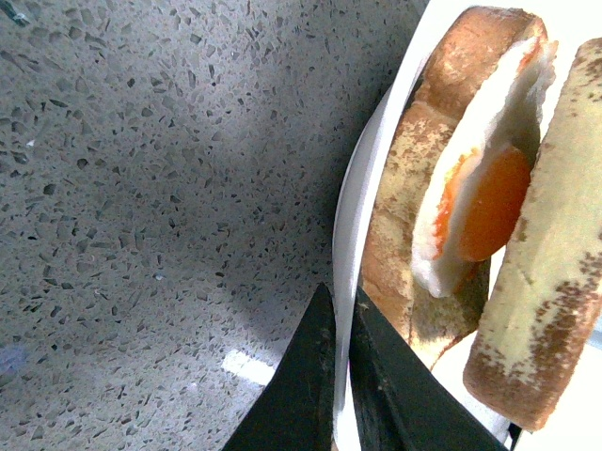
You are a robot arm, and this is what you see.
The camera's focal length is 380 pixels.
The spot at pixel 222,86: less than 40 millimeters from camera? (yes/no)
no
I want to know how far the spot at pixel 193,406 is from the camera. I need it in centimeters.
12.1
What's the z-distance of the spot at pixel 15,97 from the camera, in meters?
0.065
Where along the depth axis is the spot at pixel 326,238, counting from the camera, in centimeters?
14.3
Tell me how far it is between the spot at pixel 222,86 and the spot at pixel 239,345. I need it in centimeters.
8.2
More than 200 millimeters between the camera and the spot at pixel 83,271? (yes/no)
no
